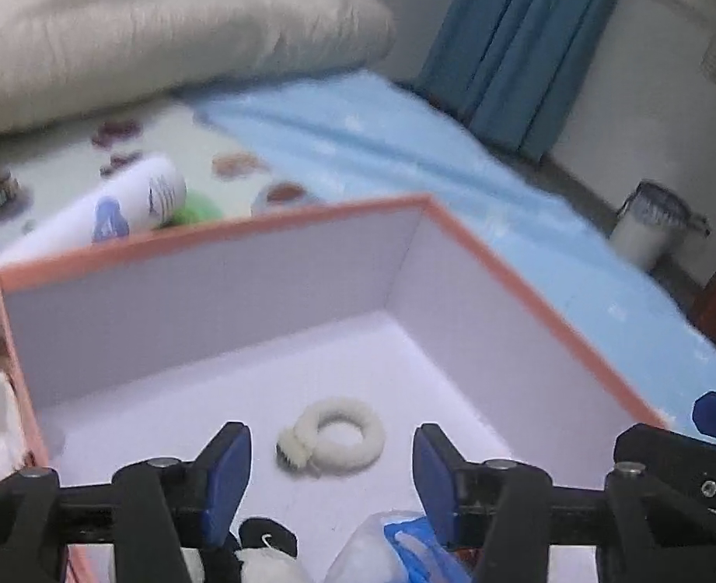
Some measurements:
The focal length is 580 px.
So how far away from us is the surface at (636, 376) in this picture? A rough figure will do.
0.54 meters
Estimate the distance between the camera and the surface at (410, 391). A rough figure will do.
0.43 meters
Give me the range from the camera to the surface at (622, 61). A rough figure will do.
1.93 meters
